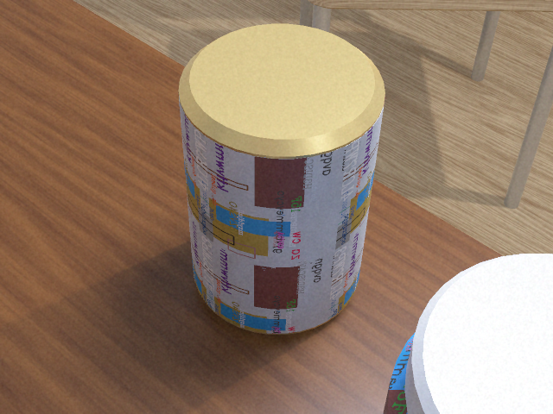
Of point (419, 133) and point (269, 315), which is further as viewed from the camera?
point (419, 133)

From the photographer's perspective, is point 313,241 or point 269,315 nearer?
point 313,241

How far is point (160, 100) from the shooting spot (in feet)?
1.51

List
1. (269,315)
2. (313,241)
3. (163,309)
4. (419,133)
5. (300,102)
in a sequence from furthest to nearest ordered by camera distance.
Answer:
(419,133), (163,309), (269,315), (313,241), (300,102)

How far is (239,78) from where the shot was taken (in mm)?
300

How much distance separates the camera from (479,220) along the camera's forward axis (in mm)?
1556

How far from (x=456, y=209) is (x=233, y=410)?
1.29 meters

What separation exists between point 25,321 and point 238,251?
0.11 metres

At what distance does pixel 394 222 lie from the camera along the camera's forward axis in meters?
0.40

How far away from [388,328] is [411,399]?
0.19 metres

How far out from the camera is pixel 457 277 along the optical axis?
0.19 meters

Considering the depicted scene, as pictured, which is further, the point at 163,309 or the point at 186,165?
the point at 163,309

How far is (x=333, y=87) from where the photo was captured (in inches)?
11.71

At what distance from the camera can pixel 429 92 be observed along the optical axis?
1.81 metres

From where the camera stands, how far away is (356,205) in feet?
1.03

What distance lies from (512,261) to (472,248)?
8.15 inches

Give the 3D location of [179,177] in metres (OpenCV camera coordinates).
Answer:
(-0.048, -0.015, 0.421)

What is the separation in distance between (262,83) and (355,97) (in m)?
0.03

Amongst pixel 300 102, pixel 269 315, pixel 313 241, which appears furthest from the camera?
pixel 269 315

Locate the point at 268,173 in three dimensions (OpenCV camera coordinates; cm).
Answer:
(-0.3, -1.1, 28.5)

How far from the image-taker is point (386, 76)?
6.052ft

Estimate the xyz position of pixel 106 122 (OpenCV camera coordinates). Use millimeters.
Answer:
(-90, -45, 449)

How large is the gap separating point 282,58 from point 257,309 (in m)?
0.10
